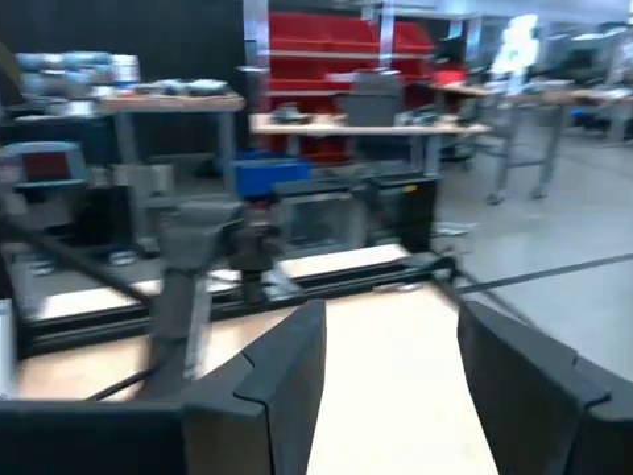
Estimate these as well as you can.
In camera coordinates, point (118, 98) has a depth of 2.38 m.
Looking through the camera, point (209, 69) is about 3.58 m away.
The estimated distance from point (118, 98) to point (540, 292) is 2.63 m.
Point (355, 33) is at a depth of 3.87 m.
